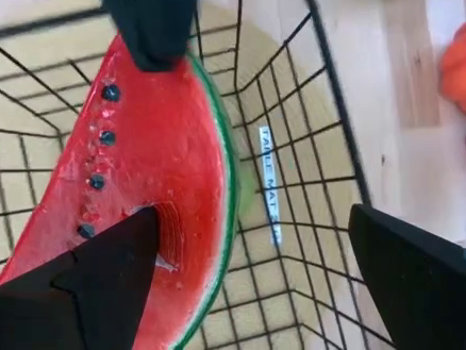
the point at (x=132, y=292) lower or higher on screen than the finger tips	Lower
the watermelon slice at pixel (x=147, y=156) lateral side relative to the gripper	Left
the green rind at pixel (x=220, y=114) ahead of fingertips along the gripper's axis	5mm
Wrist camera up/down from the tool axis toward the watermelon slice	Up
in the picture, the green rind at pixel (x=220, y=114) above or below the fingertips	Above
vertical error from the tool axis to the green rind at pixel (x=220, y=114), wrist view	Up by 34mm
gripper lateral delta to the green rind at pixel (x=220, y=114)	Left by 11mm
